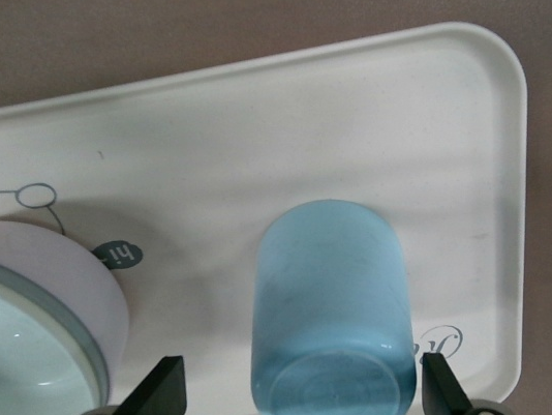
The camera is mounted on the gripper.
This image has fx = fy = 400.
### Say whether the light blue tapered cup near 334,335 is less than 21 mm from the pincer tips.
nope

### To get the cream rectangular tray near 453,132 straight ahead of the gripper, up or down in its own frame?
up

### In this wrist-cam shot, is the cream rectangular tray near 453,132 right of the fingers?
yep

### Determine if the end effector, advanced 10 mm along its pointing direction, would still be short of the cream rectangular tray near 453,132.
yep

